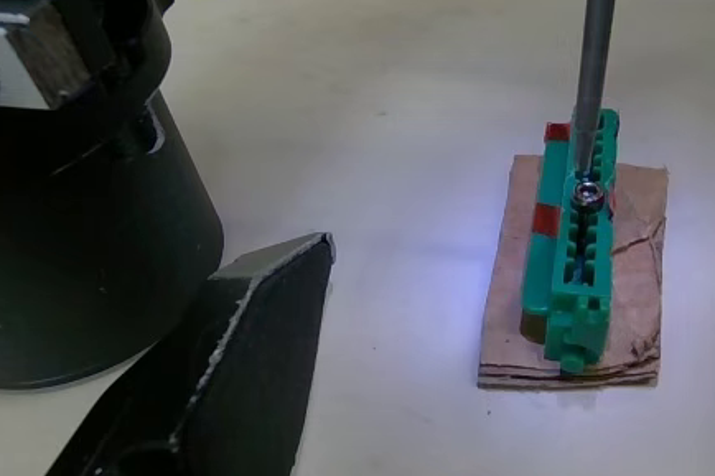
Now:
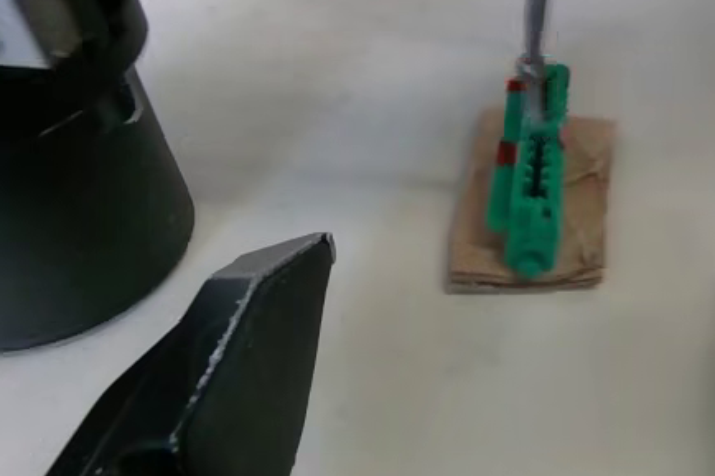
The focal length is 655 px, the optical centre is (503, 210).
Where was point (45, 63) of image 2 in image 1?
[47, 103]
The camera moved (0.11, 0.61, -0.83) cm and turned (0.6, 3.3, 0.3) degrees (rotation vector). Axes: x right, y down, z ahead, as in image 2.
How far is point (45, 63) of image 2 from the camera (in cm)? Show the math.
Same point in image 1: (47, 103)
Lens distortion: small
Corrected for the turn = (47, 103) rotated by (-0.6, -3.3, -0.3) degrees = (-11, 108)
Parallax in x = -11 - 45 = -56 px
Pixels from centre = -11 - 503 = -514 px
Depth = (focal length * move right - pixels from centre * move ahead) / parallax = (655 * 0.11 - (-514) * (-0.83)) / (-56) = (72.05 - 426.62) / (-56) = -354.57 / (-56) = 6.3 cm
